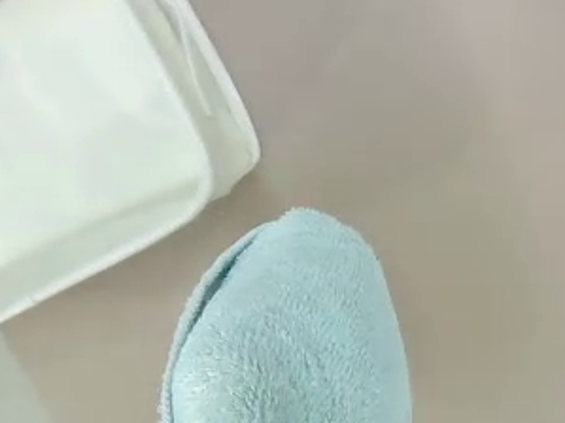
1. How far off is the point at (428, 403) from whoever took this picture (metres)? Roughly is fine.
0.52
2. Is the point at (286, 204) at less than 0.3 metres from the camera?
no
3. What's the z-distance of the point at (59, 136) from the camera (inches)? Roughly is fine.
20
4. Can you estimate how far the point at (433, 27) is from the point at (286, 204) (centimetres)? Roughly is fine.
17
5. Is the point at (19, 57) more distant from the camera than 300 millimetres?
yes
